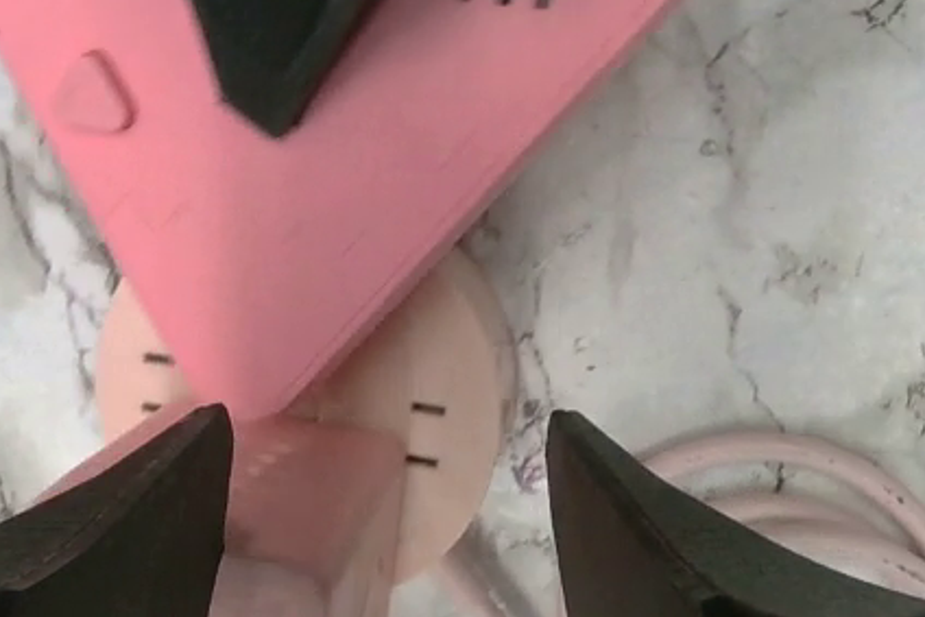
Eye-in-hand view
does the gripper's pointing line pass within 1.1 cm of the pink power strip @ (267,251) No
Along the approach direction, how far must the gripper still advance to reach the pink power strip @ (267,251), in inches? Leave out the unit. 1.2
